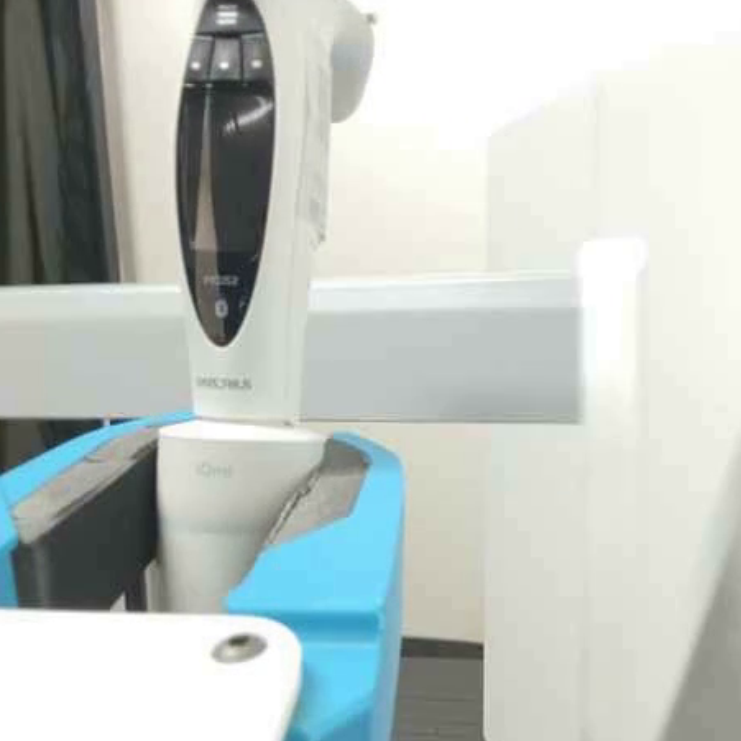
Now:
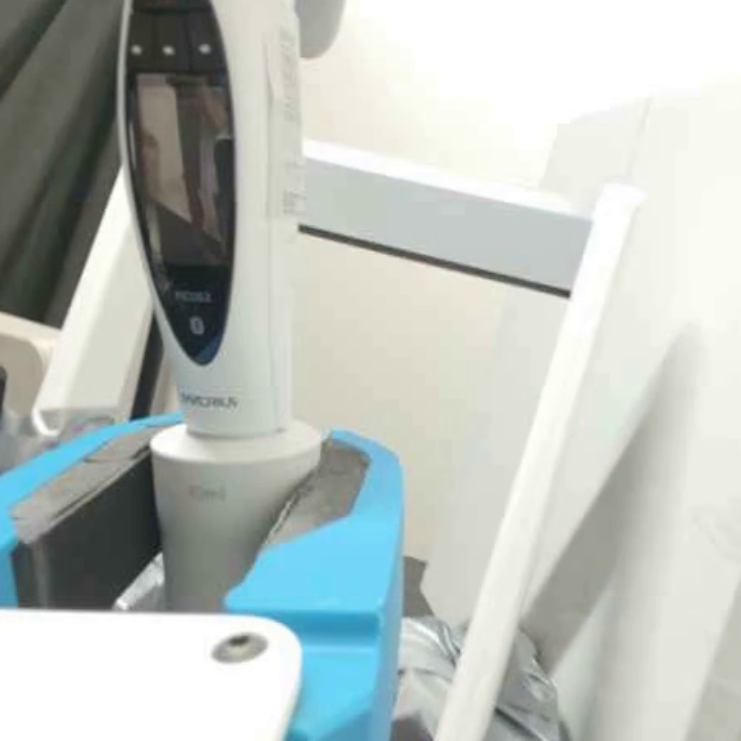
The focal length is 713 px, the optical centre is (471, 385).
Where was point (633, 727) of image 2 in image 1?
out of view
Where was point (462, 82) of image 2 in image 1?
[367, 107]
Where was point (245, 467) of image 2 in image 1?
moved
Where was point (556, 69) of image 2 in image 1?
[463, 62]
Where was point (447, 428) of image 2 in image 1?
[465, 481]
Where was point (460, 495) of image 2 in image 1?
[503, 621]
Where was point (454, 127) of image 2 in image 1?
[373, 158]
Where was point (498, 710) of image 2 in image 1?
out of view
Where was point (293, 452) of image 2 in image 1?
moved
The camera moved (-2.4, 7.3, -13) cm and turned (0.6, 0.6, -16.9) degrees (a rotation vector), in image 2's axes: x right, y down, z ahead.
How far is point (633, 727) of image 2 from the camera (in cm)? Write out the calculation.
Same point in image 1: out of view, so can't triangulate
Depth by eye ≈ 37.5 cm
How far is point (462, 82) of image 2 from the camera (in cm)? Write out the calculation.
Same point in image 1: (367, 107)
Lens distortion: small
With the camera's turn undone = (367, 107) rotated by (-0.6, -0.6, 16.9) degrees = (444, 96)
Parallax in x = 444 - 462 = -18 px
Pixels from centre = 444 - 471 = -27 px
Depth = (focal length × move right - pixels from centre × move ahead) / parallax = (713 × (-2.4) - (-27) × (-13)) / (-18) = (-1711.2 - 351) / (-18) = -2062.2 / (-18) = 114.6 cm
